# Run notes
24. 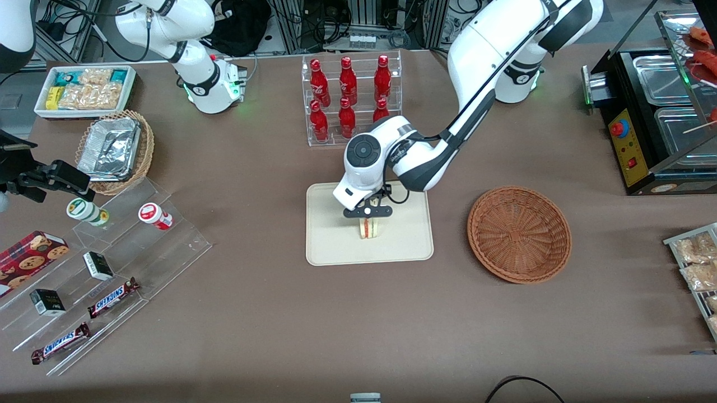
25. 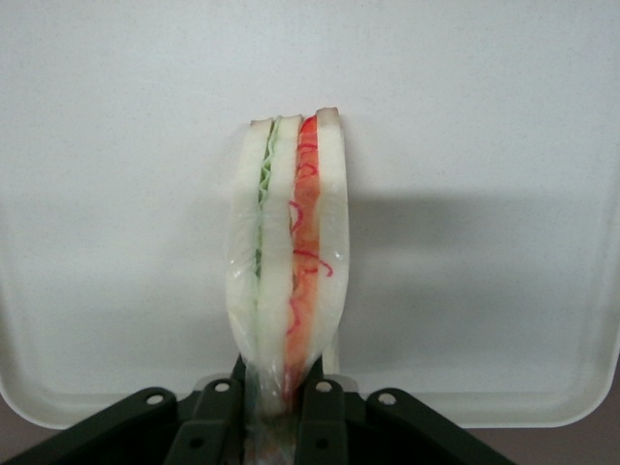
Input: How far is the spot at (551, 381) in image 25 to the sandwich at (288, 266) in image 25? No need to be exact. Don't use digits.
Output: twenty-one centimetres
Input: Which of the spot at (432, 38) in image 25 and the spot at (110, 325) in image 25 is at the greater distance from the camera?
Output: the spot at (110, 325) in image 25
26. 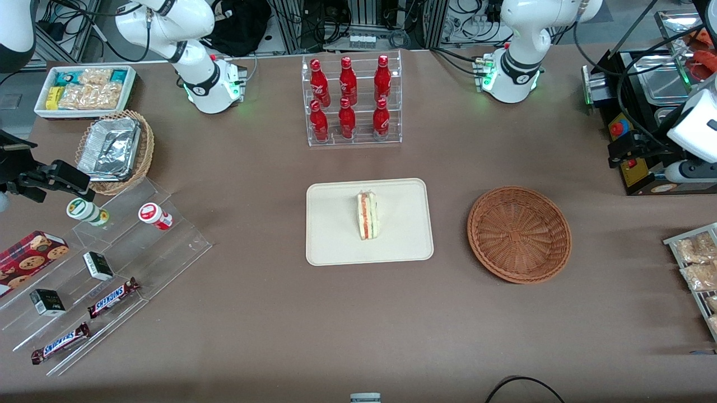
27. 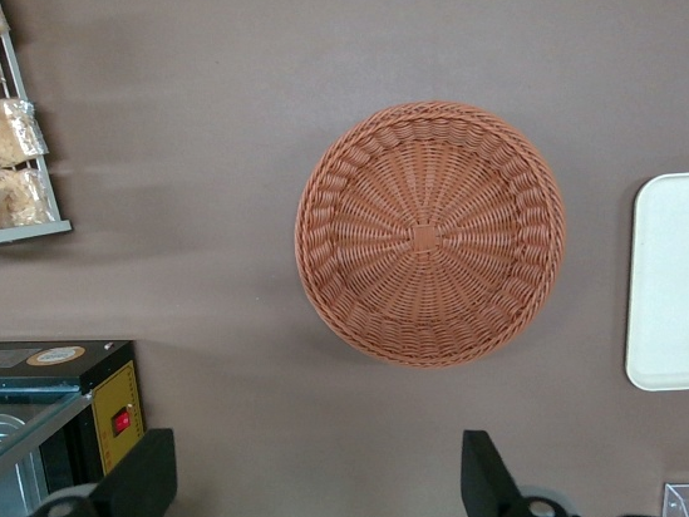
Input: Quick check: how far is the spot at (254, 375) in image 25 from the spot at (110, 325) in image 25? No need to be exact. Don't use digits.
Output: fifteen centimetres
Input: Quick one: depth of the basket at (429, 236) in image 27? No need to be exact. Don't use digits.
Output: fifty-eight centimetres
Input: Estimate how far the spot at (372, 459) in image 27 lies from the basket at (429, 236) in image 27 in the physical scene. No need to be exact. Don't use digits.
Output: thirty-one centimetres
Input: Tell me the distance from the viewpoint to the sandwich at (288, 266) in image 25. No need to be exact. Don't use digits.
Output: thirteen centimetres
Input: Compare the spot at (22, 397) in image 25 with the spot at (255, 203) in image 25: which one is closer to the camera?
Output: the spot at (255, 203) in image 25
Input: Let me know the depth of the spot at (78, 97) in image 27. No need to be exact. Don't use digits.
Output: fifty-nine centimetres
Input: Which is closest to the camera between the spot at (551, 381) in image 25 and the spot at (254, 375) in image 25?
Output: the spot at (254, 375) in image 25
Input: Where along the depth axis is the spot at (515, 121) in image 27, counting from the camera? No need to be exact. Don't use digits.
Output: fifty-five centimetres
